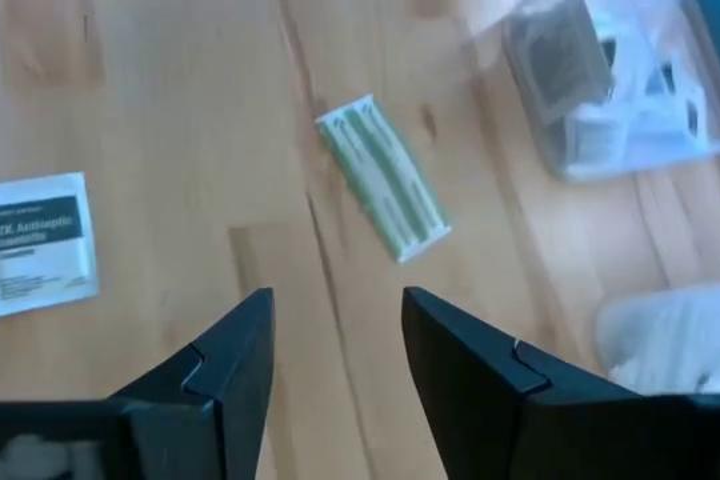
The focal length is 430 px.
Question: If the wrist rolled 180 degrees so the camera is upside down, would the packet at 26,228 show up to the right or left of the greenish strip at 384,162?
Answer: right

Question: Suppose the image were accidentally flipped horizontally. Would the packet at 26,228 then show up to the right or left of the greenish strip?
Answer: right

